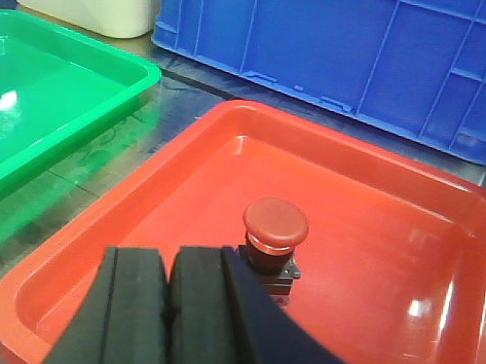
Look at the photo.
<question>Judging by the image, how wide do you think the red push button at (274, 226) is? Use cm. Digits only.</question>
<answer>3.5</answer>
